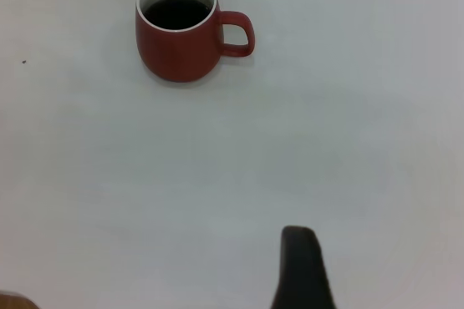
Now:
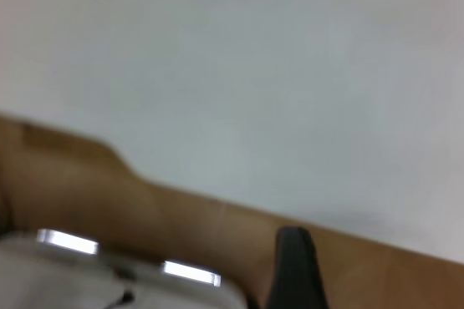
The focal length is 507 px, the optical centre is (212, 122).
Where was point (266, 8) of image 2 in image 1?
[171, 139]
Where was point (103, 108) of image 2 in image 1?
[7, 254]
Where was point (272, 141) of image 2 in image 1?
[190, 265]
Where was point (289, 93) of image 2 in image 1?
[202, 214]
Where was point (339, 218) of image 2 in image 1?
out of view
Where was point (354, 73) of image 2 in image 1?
[260, 189]
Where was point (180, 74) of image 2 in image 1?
[90, 209]
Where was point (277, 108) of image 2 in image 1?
[192, 230]
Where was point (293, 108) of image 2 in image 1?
[207, 228]
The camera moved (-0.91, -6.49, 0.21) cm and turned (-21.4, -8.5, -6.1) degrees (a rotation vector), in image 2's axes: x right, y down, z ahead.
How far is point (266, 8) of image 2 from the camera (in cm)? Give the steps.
Match in image 1: (171, 139)
Lens distortion: small
Corrected for the turn = (171, 139) rotated by (21.4, 8.5, 6.1) degrees = (256, -58)
Shift in y = -58 - 8 = -66 px
Pixels from centre = -58 - 122 = -180 px
Depth = (focal length · move down - pixels from centre · move ahead) / shift = (507 · (-6.49) - (-180) · 0.21) / (-66) = (-3290.43 - (-37.8)) / (-66) = -3252.63 / (-66) = 49.3 cm
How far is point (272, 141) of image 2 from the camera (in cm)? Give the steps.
Match in image 1: (190, 265)
Lens distortion: small
Corrected for the turn = (190, 265) rotated by (21.4, 8.5, 6.1) degrees = (261, 73)
Shift in y = 73 - 141 = -68 px
Pixels from centre = 73 - 122 = -49 px
Depth = (focal length · move down - pixels from centre · move ahead) / shift = (507 · (-6.49) - (-49) · 0.21) / (-68) = (-3290.43 - (-10.29)) / (-68) = -3280.14 / (-68) = 48.2 cm
